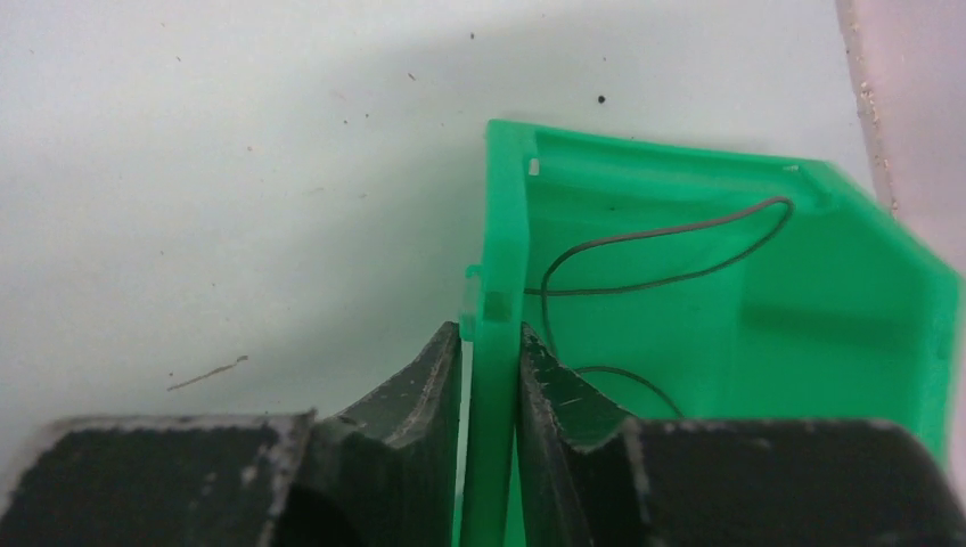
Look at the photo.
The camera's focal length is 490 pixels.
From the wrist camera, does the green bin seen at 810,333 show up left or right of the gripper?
right
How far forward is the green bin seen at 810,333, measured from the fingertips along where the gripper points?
16 mm
